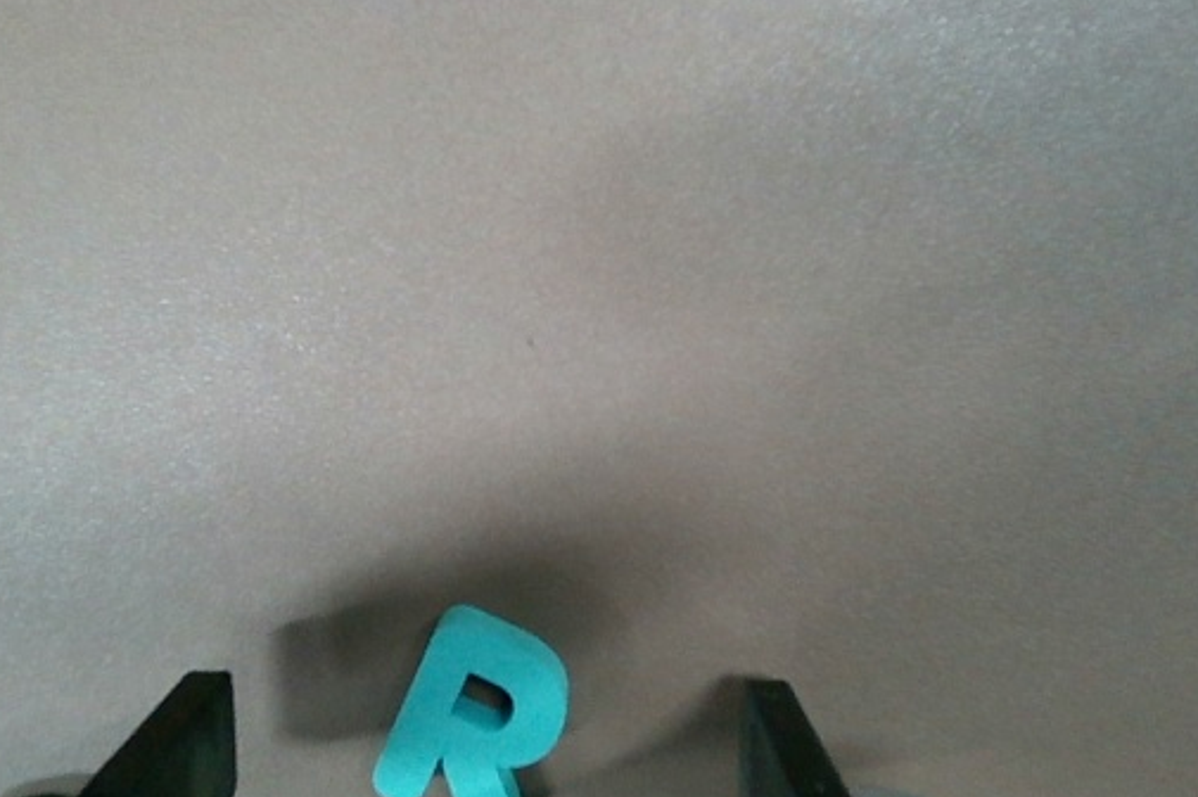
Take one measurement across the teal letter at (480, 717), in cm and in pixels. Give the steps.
Real span ≈ 2.8 cm
Edges: (449, 787), (521, 629)
Apparent span = sqrt((521 - 449)^2 + (787 - 629)^2) = 174 px
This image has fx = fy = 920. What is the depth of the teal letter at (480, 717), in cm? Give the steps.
Distance = focal length * real span / apparent span = 920 * 2.8 / 174 = 14.8 cm
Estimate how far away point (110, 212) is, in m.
0.151
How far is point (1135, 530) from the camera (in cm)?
14.0
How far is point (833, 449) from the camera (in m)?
0.143
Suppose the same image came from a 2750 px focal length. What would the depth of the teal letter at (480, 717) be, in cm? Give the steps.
Distance = focal length * real span / apparent span = 2750 * 2.8 / 174 = 44.3 cm
